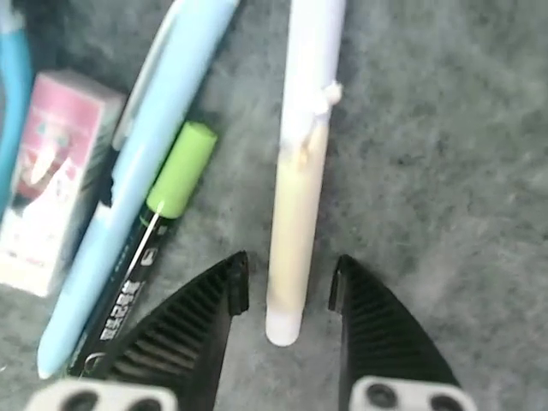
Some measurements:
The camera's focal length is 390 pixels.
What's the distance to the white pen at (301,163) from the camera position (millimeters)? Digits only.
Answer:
99
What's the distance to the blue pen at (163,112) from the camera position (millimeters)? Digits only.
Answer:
94
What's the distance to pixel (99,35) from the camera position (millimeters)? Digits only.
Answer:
96
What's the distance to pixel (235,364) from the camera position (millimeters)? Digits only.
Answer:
133
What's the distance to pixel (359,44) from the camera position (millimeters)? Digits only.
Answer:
96
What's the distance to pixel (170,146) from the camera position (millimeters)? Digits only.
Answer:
99
